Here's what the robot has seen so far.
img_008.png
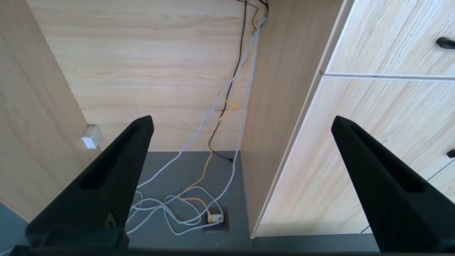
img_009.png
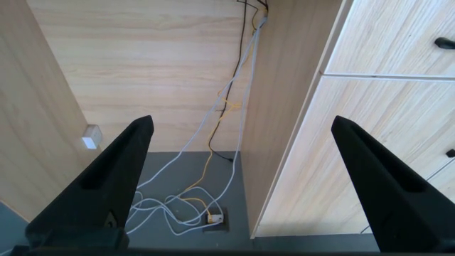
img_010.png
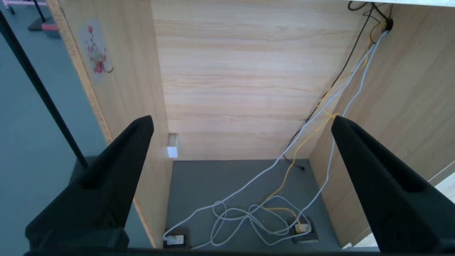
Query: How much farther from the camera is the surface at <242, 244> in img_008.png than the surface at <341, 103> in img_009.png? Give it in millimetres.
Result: 568 millimeters.
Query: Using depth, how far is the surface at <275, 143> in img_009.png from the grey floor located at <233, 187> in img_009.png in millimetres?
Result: 559 millimeters.
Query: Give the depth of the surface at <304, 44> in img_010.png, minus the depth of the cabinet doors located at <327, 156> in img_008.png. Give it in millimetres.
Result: 273 millimeters.
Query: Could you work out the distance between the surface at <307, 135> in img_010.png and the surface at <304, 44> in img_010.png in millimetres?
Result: 476 millimeters.
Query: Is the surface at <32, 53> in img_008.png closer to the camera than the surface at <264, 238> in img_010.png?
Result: Yes.
